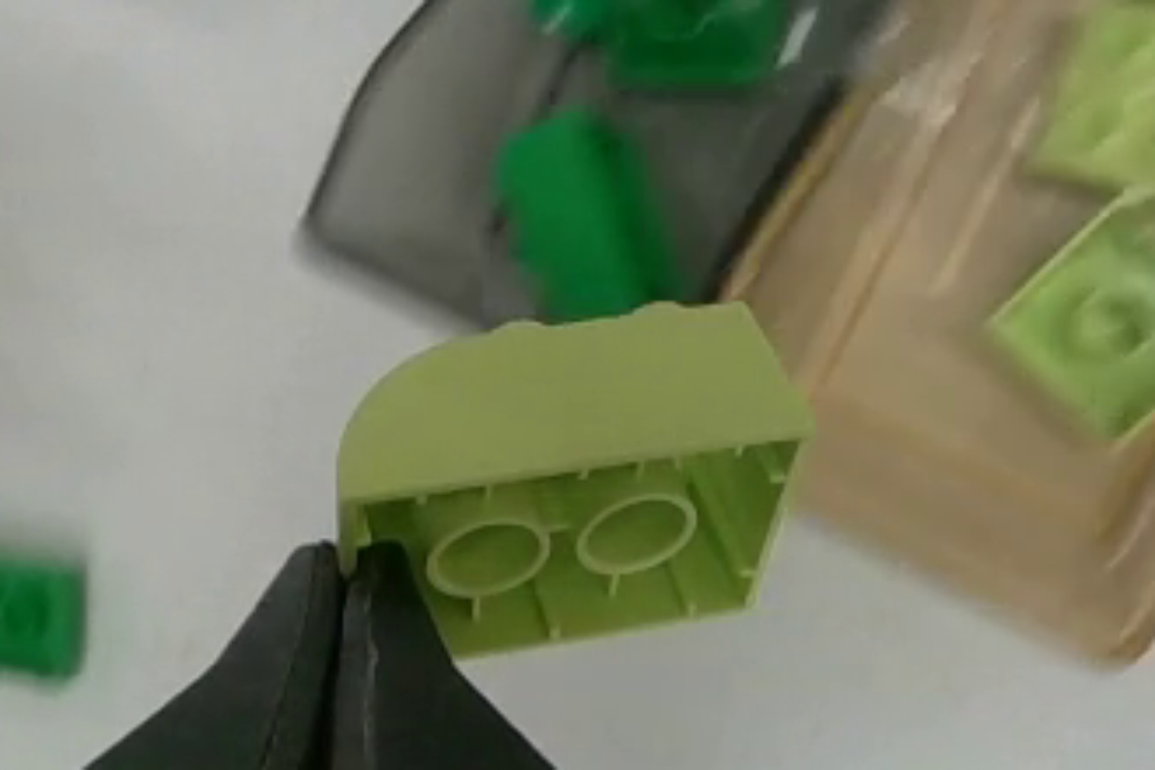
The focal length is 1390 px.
Vertical direction only, in the image: which way is the grey container at (449,124) from the pale yellow-green rounded lego at (579,470), up or down?
up
Is the measured width of the pale yellow-green rounded lego at (579,470) below 0.1 metres? Reply YES or NO.
YES
quick depth q: does the pale yellow-green rounded lego at (579,470) need to go farther from the cam or closer to the cam to get to the grey container at (449,124)?
farther
